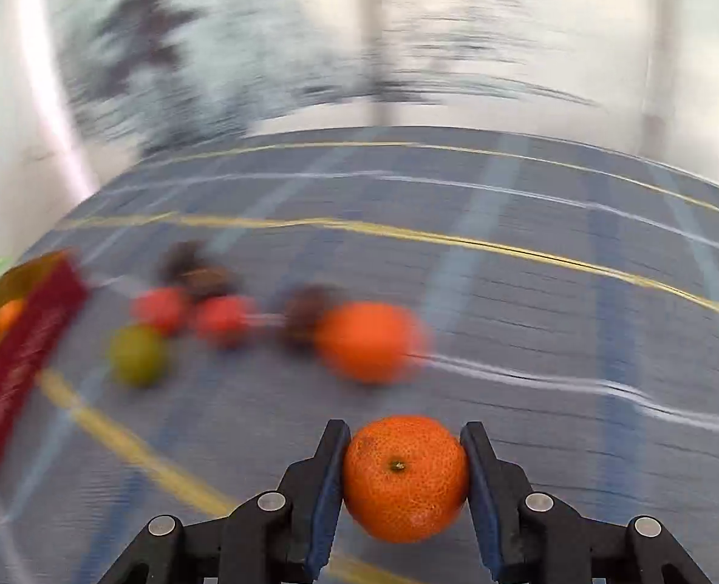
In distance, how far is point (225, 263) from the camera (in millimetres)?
285

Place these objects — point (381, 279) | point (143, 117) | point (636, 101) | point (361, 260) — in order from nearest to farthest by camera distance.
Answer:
point (381, 279), point (361, 260), point (636, 101), point (143, 117)

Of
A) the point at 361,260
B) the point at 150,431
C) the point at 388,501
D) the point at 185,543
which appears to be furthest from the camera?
the point at 361,260

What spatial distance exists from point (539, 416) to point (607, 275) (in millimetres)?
132

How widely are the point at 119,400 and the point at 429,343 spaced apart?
0.191 metres

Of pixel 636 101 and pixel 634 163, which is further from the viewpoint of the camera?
pixel 636 101

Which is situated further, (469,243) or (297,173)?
(297,173)

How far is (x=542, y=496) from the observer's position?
6.8 cm

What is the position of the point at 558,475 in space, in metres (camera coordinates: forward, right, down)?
(0.123, 0.081, 0.074)

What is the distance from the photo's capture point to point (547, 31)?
0.441 m

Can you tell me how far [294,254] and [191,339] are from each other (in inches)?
3.90

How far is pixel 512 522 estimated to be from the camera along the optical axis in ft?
0.208

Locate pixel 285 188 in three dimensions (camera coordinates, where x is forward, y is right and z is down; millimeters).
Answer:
(387, -80, -112)

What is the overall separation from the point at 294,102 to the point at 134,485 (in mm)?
725

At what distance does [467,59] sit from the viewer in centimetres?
53.3

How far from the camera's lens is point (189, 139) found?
79.9 centimetres

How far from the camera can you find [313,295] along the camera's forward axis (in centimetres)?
19.3

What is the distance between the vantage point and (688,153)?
42.9 cm

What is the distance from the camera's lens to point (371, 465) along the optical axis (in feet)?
0.298

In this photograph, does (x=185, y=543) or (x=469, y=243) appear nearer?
(x=185, y=543)

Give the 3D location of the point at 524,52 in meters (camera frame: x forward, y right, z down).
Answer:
(0.483, 0.255, -0.408)

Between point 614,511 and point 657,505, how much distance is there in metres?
0.023

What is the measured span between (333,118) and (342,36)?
0.565 ft
